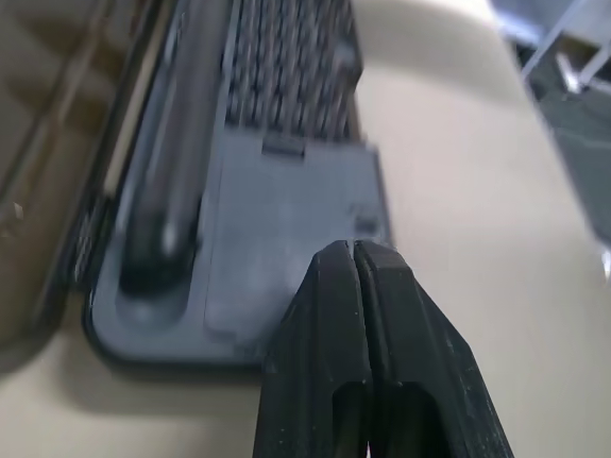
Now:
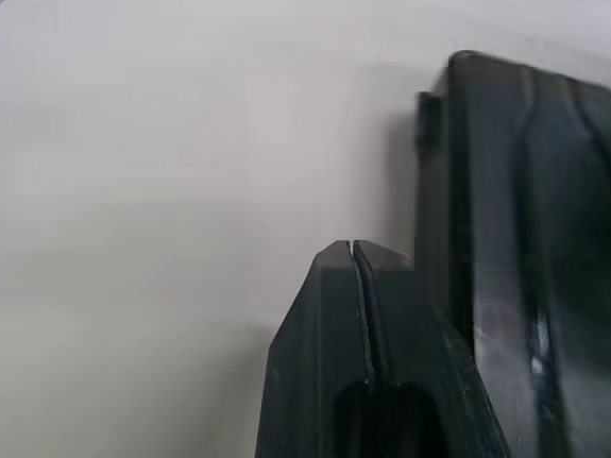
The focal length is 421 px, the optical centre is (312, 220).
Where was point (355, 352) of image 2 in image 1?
on the gripper
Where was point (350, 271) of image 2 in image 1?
on the gripper
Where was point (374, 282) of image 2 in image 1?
on the gripper
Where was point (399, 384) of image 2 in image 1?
on the gripper
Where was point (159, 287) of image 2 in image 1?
out of view
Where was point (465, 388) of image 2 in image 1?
on the gripper
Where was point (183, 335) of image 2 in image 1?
out of view
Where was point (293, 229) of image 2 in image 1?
out of view
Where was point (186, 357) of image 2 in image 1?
out of view
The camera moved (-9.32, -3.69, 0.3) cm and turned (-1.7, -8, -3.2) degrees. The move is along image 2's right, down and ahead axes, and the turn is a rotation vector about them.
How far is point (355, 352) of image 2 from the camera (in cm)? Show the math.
In image 1: it moves with the camera, so can't triangulate
Depth ≈ 6.0 cm
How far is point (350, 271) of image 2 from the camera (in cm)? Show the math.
In image 1: it moves with the camera, so can't triangulate
Depth ≈ 7.5 cm
